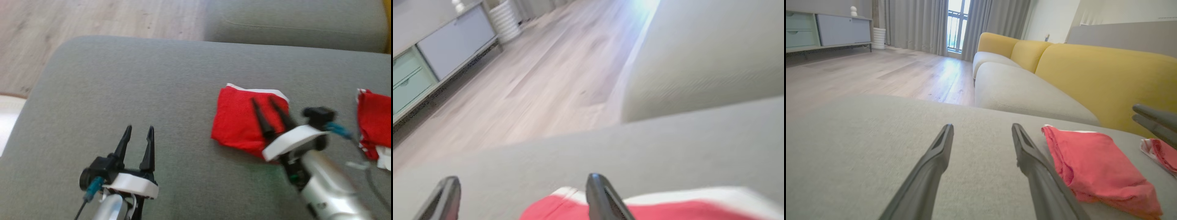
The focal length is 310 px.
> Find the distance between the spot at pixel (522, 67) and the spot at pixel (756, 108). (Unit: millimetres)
2070
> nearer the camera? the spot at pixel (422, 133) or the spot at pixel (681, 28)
spot at pixel (681, 28)
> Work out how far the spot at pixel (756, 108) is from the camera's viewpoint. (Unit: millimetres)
322
